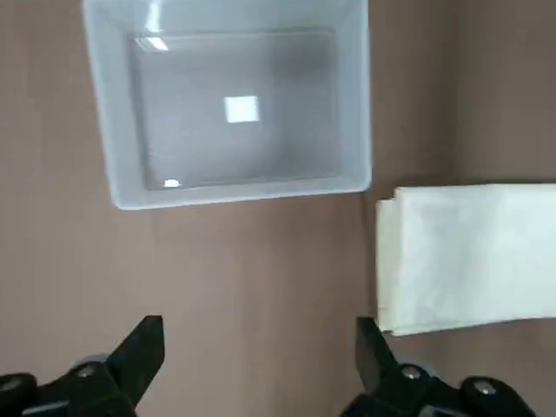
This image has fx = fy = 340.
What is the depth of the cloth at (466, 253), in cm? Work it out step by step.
Real size ≈ 25.0 cm
Edges: (464, 186), (469, 325)
Size in pixels = √((469 - 464)² + (325 - 186)²) = 139 px
Depth = focal length · real size / size in pixels = 340 · 25.0 / 139 = 61.2 cm
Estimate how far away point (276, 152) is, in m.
0.522
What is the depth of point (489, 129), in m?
0.552
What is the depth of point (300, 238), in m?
0.548
